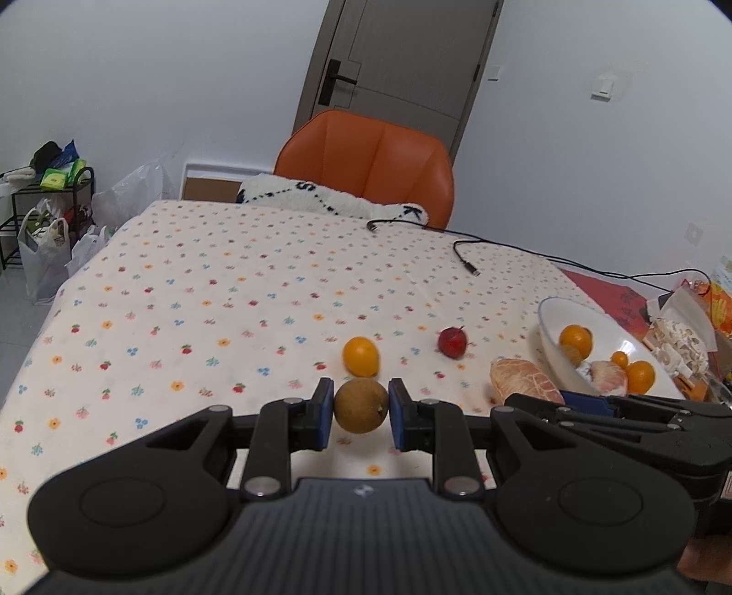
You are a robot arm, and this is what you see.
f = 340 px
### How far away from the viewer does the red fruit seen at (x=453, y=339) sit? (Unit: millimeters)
The red fruit seen at (x=453, y=339) sits about 266 mm away.

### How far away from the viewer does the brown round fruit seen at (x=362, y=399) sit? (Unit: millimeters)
The brown round fruit seen at (x=362, y=399) sits about 139 mm away.

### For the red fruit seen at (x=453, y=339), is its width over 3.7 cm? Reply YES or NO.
NO

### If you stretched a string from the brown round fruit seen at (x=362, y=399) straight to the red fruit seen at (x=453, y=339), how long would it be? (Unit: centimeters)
I'd say 14.7 cm.

